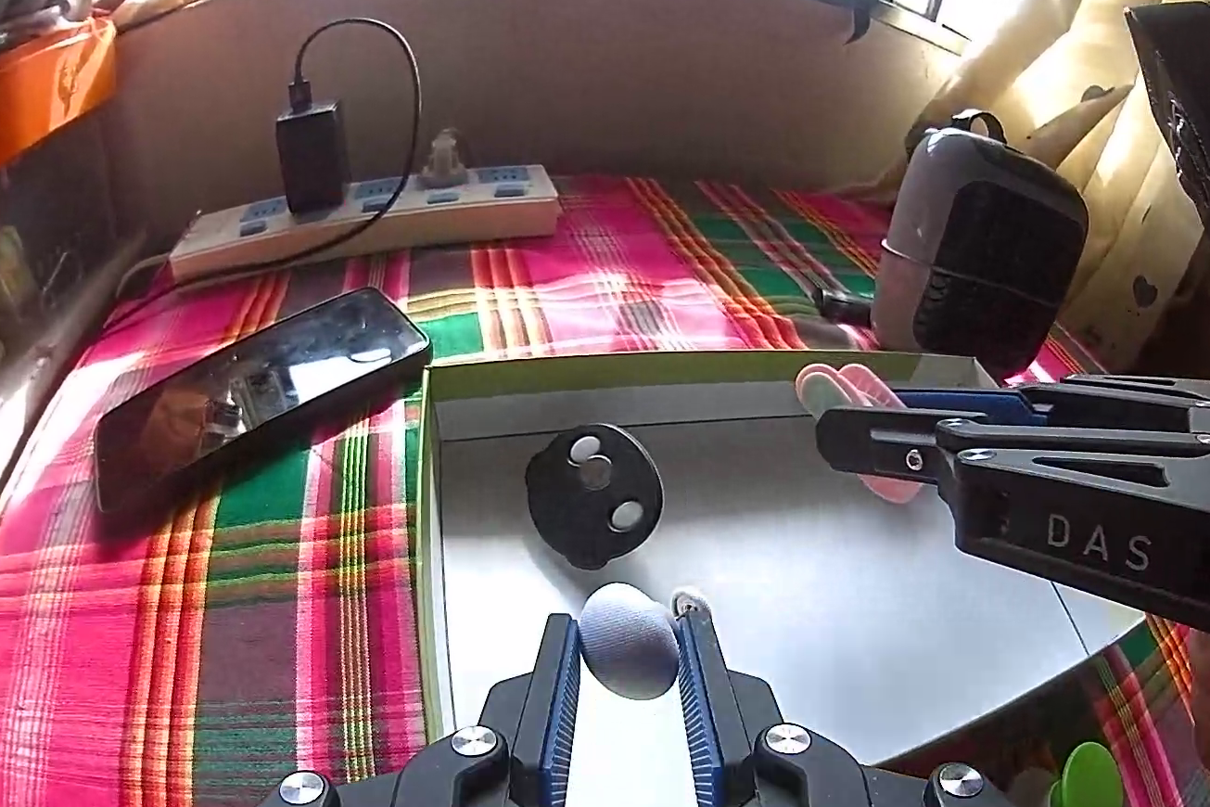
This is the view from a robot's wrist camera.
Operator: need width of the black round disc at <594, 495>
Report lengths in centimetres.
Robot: 4.2
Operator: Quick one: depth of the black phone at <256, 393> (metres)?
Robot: 0.197
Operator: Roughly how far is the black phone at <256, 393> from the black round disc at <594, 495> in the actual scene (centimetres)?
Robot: 14.9
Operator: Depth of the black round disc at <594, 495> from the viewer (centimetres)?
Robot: 17.3
